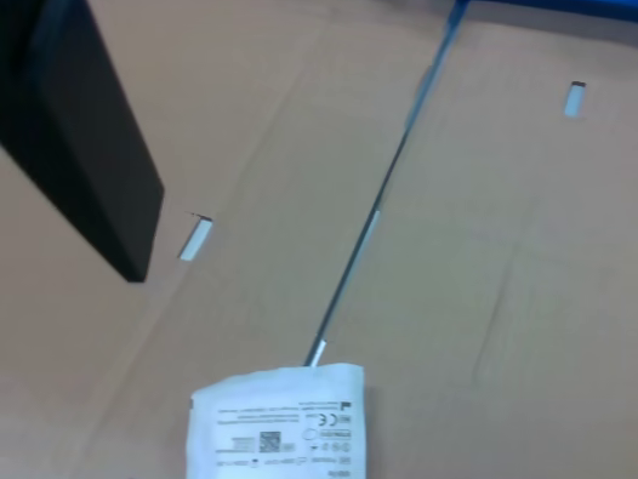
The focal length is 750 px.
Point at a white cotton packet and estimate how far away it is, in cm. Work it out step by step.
Position in the image: (275, 444)
Edge pixels: (187, 465), (364, 465)
Size in the image = 364 - 187 = 177 px
Physical size ≈ 6.9 cm
Distance from the camera = focal length * physical size / size in the image = 750 * 6.9 / 177 = 29.2 cm
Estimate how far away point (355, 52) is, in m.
0.456
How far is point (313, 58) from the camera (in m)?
0.455
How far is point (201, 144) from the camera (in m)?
0.421
